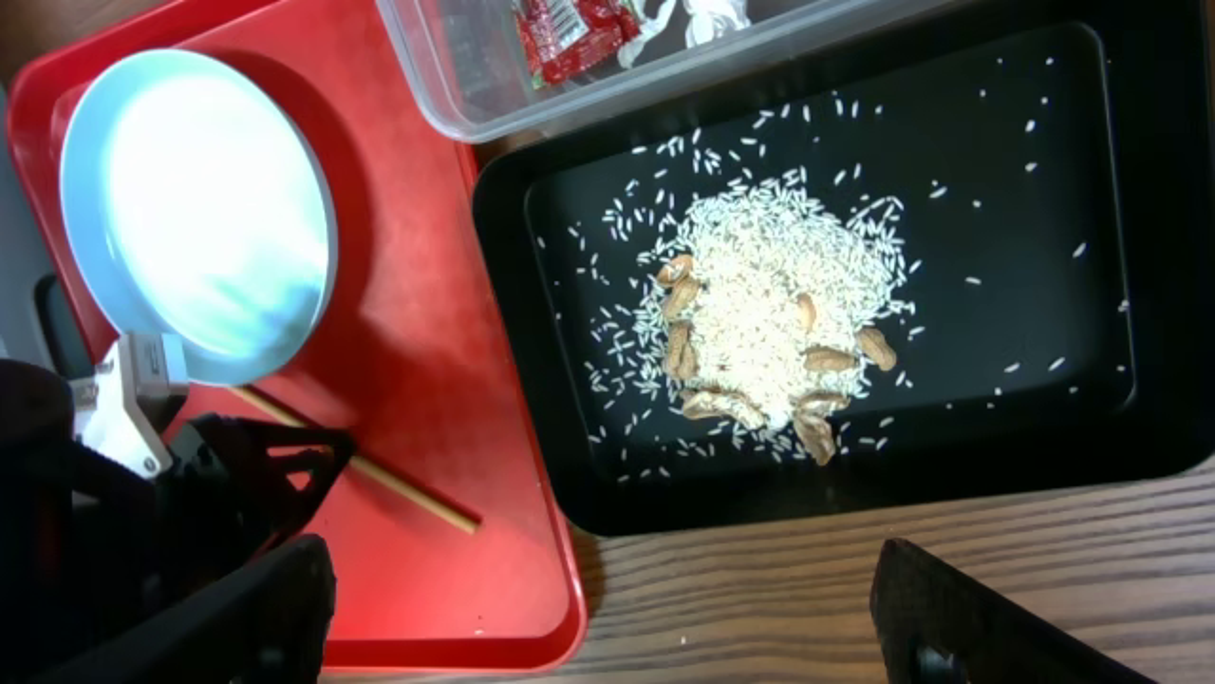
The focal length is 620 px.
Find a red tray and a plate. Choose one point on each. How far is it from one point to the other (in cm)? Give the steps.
Red tray: pixel (458, 601), depth ≈ 38.2 cm
Plate: pixel (196, 200), depth ≈ 35.6 cm
Difference across the image ≈ 28.5 cm
Depth difference = 38.2 - 35.6 = 2.6 cm
Straight-line distance = √(difference across the image² + depth difference²) = √(28.5² + 2.6²) = 28.6 cm
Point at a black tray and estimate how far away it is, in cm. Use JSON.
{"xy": [1086, 424], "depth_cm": 26.8}
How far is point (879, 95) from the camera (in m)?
0.258
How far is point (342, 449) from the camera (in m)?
0.357
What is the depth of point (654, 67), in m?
0.186
